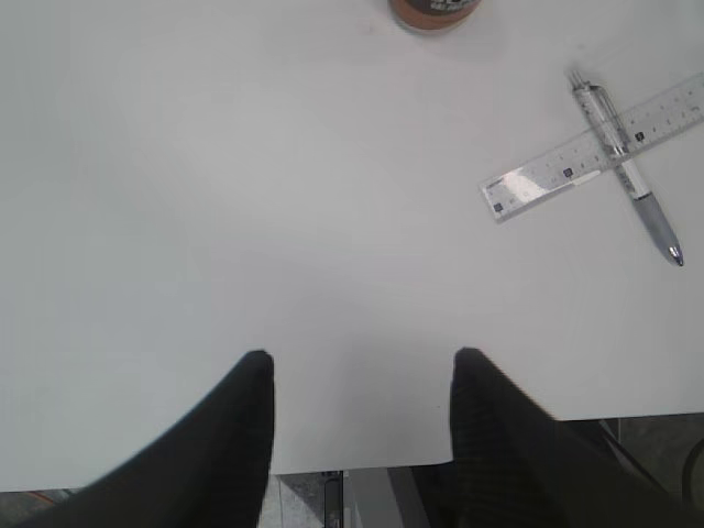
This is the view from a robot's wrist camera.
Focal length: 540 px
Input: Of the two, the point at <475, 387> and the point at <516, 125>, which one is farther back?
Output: the point at <516, 125>
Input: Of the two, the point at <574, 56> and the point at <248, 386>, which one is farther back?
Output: the point at <574, 56>
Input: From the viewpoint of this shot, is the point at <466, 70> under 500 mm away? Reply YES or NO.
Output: YES
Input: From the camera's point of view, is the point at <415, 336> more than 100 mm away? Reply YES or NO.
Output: YES
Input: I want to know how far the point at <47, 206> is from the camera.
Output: 339 mm
